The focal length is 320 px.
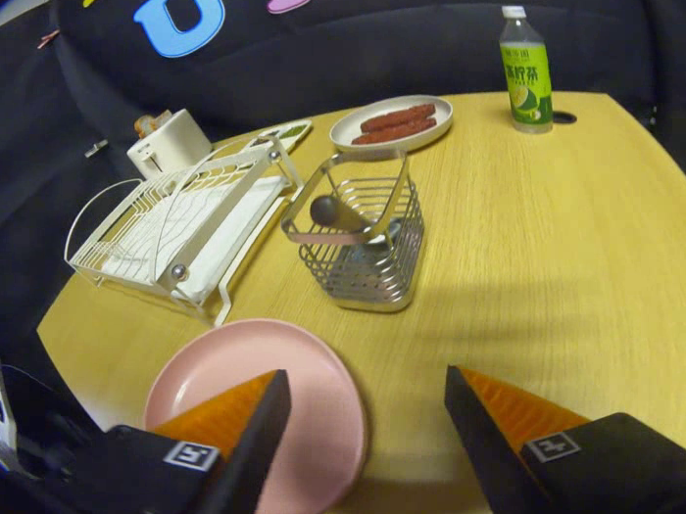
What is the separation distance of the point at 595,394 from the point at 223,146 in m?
0.88

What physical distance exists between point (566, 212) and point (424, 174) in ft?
0.60

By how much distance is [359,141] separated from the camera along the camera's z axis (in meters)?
0.46

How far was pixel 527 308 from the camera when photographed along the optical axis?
0.656ft

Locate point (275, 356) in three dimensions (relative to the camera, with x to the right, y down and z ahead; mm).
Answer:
(-55, 92, 243)

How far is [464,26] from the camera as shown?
450mm

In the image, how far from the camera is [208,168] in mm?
449

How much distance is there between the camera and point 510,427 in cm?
8.1

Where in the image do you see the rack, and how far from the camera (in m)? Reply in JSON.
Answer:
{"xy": [177, 225], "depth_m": 0.492}

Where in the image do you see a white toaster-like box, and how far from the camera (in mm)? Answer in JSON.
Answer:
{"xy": [170, 142], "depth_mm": 568}

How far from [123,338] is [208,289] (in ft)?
0.61

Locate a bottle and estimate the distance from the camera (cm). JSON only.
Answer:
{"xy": [526, 71], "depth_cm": 28.3}

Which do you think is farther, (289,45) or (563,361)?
(289,45)

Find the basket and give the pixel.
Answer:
(360, 251)

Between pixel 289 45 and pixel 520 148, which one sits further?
pixel 289 45

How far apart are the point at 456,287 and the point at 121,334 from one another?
1.420 ft

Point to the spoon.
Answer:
[342,215]

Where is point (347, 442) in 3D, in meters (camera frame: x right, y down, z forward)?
(0.000, 0.136, 0.174)

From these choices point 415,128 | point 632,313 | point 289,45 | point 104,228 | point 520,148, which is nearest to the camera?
point 632,313

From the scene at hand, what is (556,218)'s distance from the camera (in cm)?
24.5

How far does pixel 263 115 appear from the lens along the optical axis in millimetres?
747

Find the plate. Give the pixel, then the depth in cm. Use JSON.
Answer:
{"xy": [318, 419], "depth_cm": 19.4}

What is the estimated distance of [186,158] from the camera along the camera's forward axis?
614mm
